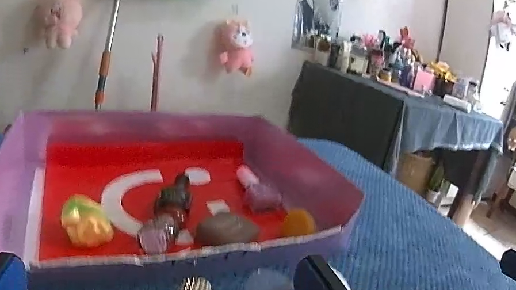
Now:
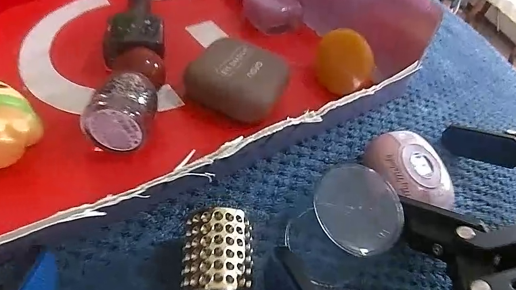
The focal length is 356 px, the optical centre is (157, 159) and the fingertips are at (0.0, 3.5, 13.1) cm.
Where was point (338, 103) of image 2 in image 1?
[275, 244]
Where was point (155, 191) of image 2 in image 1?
[167, 265]
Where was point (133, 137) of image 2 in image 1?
[161, 247]
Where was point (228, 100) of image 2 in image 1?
[218, 239]
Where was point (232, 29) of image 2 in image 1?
[235, 207]
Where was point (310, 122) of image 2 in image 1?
[254, 250]
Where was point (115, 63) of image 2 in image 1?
[159, 211]
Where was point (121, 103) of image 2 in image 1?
[159, 227]
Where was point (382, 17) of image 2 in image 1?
[332, 204]
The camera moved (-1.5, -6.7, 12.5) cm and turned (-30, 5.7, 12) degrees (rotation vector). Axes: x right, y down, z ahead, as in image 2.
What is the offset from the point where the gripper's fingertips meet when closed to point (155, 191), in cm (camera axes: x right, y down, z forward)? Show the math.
Match in image 1: (167, 265)
Lens distortion: small
Without the rotation = (167, 265) rotated by (30, -5.7, -12) degrees = (133, 75)
Parallax in y = 75 - 191 = -116 px
Pixels from centre = 75 - 159 = -84 px
Depth = (focal length * move down - pixels from centre * move ahead) / parallax = (356 * (-6.7) - (-84) * 12.5) / (-116) = (-2385.2 - (-1050)) / (-116) = -1335.2 / (-116) = 11.5 cm
Right of the camera = (x - centre x) * depth / focal length = (155 - 157) * 11.5 / 356 = -0.1 cm
Down from the camera = (y - centre y) * depth / focal length = (191 - 159) * 11.5 / 356 = 1.0 cm
Offset = (right, down, depth) - fingertips = (-0.1, 1.0, 11.5) - (0.0, 3.5, 13.1) = (-0.1, -2.5, -1.6) cm
Between the fingers? no
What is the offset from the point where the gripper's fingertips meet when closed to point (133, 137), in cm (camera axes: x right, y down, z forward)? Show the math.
Match in image 1: (161, 247)
Lens distortion: small
Without the rotation = (161, 247) rotated by (30, -5.7, -12) degrees = (123, 58)
Parallax in y = 58 - 137 = -79 px
Pixels from centre = 58 - 159 = -101 px
Depth = (focal length * move down - pixels from centre * move ahead) / parallax = (356 * (-6.7) - (-101) * 12.5) / (-79) = (-2385.2 - (-1262.5)) / (-79) = -1122.7 / (-79) = 14.2 cm
Right of the camera = (x - centre x) * depth / focal length = (133 - 157) * 14.2 / 356 = -1.0 cm
Down from the camera = (y - centre y) * depth / focal length = (137 - 159) * 14.2 / 356 = -0.9 cm
Offset = (right, down, depth) - fingertips = (-1.0, -0.9, 14.2) - (0.0, 3.5, 13.1) = (-1.0, -4.4, 1.1) cm
Between the fingers? no
